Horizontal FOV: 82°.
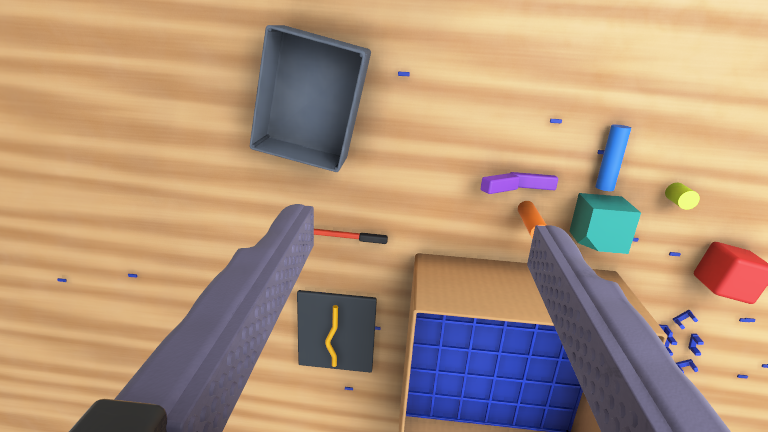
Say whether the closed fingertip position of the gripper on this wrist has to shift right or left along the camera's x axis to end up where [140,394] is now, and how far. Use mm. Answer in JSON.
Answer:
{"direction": "left", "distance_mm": 57}

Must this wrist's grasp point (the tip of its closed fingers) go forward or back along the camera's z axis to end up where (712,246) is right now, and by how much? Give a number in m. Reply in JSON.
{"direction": "forward", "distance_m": 0.415}

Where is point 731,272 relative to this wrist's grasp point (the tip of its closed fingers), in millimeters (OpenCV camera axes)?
(411, 62, 378)

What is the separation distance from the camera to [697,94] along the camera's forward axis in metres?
0.520

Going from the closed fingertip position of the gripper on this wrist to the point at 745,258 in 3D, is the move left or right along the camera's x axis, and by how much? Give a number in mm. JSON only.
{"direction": "right", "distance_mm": 428}

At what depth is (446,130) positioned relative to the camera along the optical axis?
1.838ft

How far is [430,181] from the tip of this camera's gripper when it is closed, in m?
0.426

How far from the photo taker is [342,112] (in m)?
0.558

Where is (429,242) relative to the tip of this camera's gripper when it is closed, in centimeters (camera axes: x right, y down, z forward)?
(5.0, 3.0, 45.5)

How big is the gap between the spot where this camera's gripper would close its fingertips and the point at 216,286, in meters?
0.080

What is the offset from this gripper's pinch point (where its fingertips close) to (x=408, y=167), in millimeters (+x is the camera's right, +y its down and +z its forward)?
(18, -71, 416)

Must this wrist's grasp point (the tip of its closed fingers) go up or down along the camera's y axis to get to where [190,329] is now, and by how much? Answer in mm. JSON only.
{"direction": "down", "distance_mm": 17}

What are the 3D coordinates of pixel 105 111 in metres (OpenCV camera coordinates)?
(-0.366, -0.137, 0.587)

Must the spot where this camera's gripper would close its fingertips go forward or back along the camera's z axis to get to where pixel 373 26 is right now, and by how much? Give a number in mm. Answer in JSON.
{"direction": "forward", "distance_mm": 353}

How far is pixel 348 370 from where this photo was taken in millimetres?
724

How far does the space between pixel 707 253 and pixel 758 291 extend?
0.222 feet

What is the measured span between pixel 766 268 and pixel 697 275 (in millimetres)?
73

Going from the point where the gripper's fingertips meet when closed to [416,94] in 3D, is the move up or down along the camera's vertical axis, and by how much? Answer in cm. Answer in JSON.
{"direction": "up", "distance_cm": 15.6}

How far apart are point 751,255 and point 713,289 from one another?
0.065 metres

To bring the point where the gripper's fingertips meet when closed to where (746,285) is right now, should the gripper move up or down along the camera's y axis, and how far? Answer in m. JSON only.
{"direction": "down", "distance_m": 0.078}
